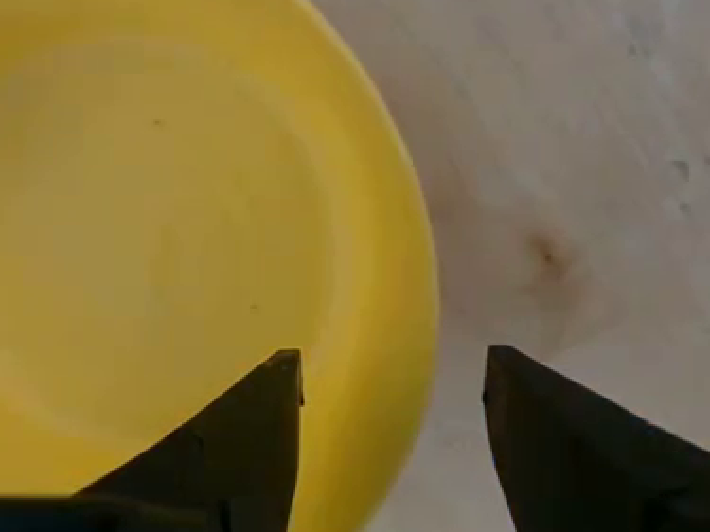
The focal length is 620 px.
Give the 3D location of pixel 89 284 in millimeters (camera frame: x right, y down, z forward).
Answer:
(-59, 4, 133)

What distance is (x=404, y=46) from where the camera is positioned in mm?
120

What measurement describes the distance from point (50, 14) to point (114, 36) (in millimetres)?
12

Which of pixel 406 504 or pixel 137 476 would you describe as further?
pixel 406 504

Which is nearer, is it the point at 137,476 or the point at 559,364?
the point at 137,476

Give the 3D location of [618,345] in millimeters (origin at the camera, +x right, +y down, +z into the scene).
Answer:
(55, 17, 132)

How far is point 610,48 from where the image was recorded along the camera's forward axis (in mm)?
119

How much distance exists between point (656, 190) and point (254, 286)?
0.275ft

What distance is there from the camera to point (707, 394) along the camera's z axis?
13.3 centimetres

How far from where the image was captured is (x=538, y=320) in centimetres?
13.1

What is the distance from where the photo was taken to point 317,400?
12.7 centimetres

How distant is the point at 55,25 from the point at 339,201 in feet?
0.217

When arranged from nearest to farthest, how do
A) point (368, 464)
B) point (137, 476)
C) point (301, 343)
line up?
1. point (137, 476)
2. point (368, 464)
3. point (301, 343)

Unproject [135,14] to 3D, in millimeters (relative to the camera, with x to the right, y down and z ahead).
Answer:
(-43, -49, 117)

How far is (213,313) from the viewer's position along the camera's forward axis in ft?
0.434

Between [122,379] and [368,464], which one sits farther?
[122,379]

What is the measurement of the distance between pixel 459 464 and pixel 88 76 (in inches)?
4.57

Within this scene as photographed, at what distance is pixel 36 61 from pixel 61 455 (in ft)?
0.282

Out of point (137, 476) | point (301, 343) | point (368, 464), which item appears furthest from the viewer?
point (301, 343)

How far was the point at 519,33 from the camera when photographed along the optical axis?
11.9 cm

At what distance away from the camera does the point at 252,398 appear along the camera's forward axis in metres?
0.082

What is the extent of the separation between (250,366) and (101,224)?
45mm

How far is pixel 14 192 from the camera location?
0.424 feet
